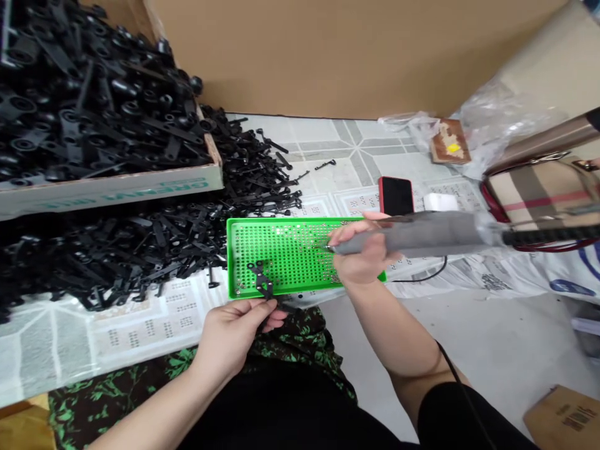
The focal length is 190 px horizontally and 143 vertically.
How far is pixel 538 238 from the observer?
11.5 centimetres

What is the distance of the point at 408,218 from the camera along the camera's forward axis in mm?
171

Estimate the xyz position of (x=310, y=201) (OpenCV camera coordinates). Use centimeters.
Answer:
(1.9, -5.8, 36.2)

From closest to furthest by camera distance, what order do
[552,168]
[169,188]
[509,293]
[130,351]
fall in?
[169,188] < [130,351] < [552,168] < [509,293]

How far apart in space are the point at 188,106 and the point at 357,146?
1.193 ft

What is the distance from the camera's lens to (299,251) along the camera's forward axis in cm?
32.1

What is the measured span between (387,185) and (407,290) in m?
0.905

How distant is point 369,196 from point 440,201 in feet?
0.503

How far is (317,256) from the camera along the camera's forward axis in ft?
1.070

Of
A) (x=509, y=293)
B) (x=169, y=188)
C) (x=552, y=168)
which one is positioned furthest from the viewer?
(x=509, y=293)

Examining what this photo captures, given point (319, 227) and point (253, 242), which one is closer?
point (253, 242)

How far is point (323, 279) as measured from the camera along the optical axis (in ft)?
1.042

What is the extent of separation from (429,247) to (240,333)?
22.3 cm

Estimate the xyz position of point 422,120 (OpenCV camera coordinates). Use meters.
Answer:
(0.286, -0.324, 0.453)

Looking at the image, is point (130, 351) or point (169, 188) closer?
point (169, 188)

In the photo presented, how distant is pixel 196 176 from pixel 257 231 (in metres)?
0.164

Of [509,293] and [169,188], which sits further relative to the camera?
[509,293]

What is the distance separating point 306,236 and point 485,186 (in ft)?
1.682

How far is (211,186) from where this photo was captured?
0.658 ft

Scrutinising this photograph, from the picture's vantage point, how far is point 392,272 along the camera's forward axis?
14.39 inches

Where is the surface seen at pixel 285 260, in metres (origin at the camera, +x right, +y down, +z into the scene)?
(-0.023, 0.075, 0.312)

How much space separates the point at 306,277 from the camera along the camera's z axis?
313 millimetres

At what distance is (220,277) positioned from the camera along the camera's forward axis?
0.970ft
